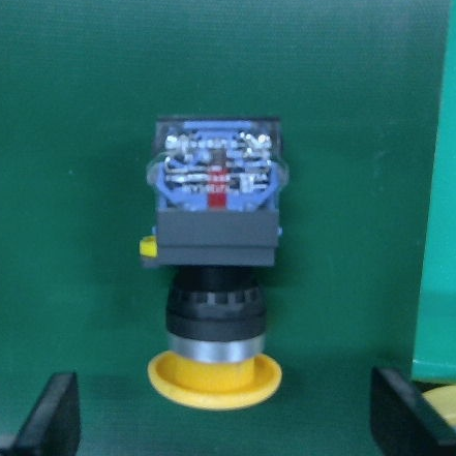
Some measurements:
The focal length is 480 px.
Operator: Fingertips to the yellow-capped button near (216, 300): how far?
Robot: The yellow-capped button near (216, 300) is 4.7 cm away.
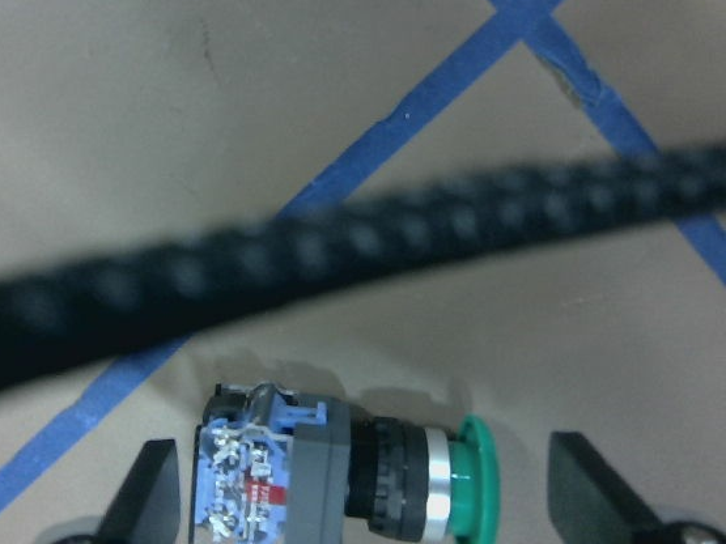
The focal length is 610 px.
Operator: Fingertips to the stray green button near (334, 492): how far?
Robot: The stray green button near (334, 492) is 1.2 cm away.
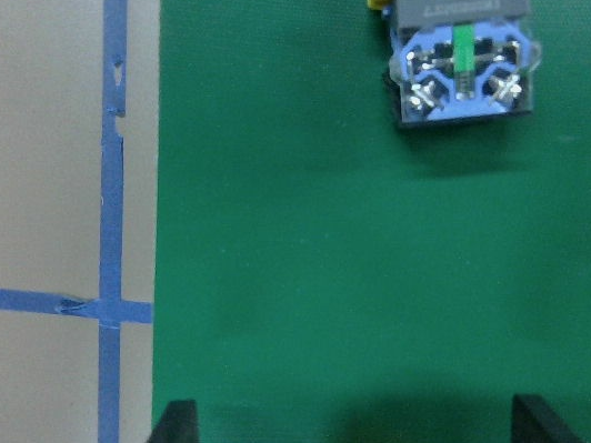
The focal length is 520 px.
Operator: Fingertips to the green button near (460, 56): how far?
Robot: The green button near (460, 56) is 10.7 cm away.
